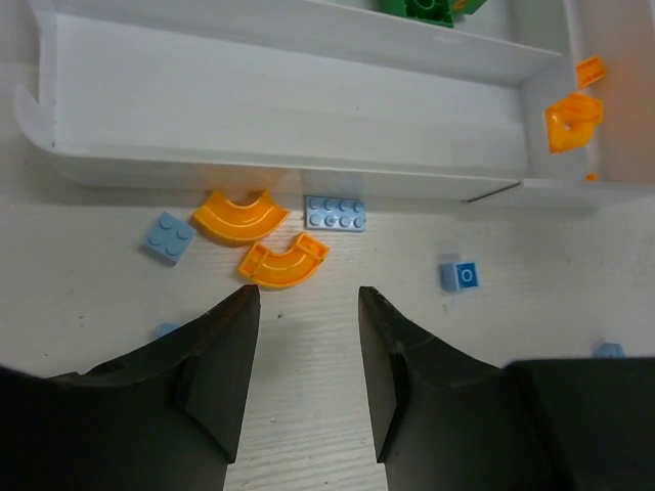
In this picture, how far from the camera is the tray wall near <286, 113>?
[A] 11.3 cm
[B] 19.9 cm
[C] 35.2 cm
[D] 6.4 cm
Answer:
B
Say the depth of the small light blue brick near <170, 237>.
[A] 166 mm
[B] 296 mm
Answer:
A
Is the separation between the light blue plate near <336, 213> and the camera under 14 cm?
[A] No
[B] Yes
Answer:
A
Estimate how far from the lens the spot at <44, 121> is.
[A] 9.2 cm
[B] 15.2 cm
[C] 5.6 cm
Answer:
B
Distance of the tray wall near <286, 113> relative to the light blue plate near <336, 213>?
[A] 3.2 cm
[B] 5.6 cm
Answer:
B
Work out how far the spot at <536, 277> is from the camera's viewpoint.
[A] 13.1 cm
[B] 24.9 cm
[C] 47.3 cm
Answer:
B
